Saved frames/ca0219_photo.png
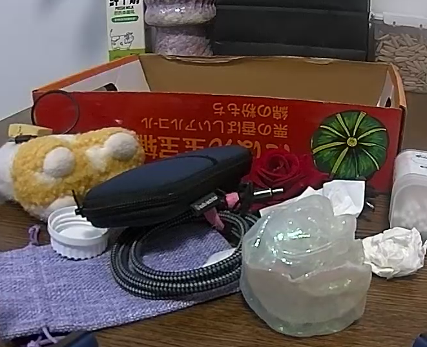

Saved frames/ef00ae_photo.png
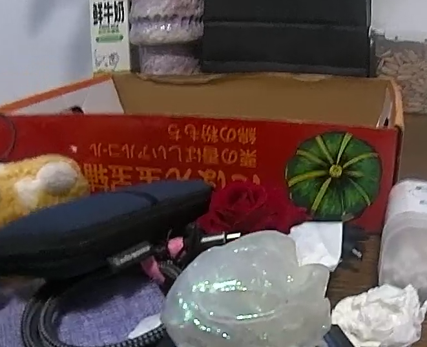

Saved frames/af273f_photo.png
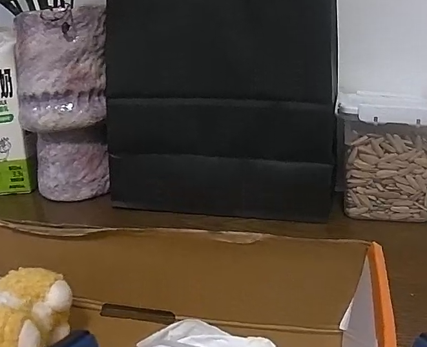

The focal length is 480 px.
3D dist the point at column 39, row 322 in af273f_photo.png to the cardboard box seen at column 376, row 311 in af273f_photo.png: 19.1 cm
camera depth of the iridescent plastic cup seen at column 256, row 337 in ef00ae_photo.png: 11.6 cm
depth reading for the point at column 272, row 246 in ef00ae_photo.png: 14.1 cm
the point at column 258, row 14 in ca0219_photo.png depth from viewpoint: 77.2 cm
